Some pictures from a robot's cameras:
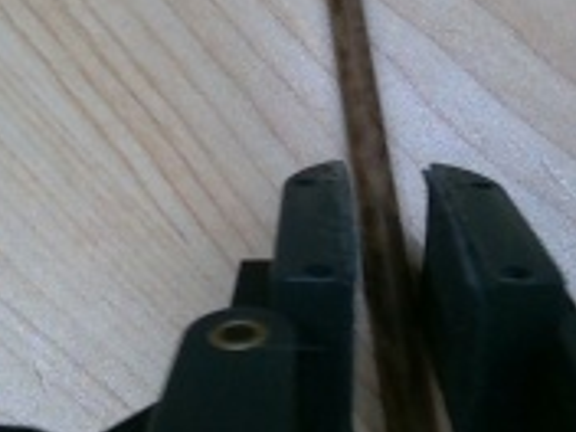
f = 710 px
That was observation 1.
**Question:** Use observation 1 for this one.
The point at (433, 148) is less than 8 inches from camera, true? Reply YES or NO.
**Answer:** YES

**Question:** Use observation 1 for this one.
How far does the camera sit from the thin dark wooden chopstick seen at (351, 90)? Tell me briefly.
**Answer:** That's 4.9 inches.

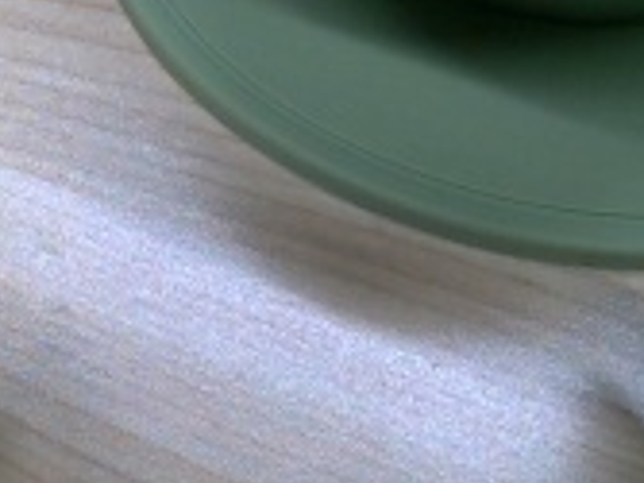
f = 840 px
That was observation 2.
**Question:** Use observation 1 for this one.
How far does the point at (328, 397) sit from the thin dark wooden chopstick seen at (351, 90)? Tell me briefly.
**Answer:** roughly 2.5 inches

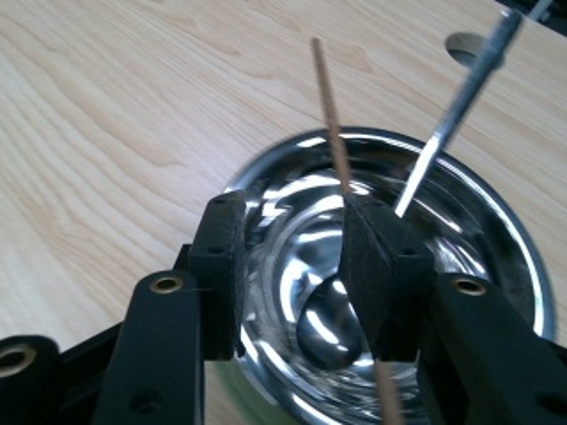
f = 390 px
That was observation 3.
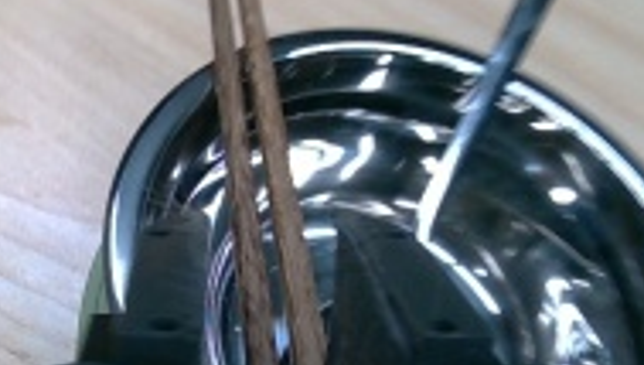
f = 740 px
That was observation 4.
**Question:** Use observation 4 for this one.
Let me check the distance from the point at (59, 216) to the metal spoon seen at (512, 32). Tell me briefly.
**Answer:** Around 5.1 inches, point to point.

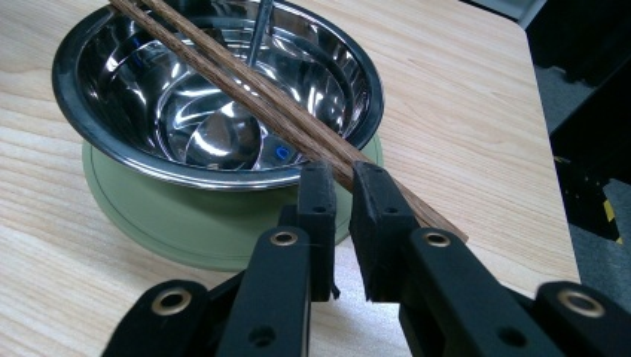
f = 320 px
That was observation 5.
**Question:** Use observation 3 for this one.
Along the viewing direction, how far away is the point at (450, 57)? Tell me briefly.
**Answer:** It's about 12.3 inches away.

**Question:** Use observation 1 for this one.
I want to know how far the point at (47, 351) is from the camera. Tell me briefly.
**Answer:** 4.5 inches.

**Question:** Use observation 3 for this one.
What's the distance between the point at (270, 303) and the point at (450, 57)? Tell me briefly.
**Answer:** It comes to 10.2 inches.

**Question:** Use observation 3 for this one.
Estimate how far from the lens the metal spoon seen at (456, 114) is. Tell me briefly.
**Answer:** 7.2 inches or so.

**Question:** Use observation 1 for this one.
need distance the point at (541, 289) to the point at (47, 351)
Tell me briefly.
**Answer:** Just about 3.0 inches.

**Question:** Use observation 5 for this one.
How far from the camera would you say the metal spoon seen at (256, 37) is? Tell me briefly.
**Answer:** Looks like 7.0 inches.

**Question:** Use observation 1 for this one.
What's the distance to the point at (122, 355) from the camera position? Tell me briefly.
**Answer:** Roughly 4.4 inches from the viewpoint.

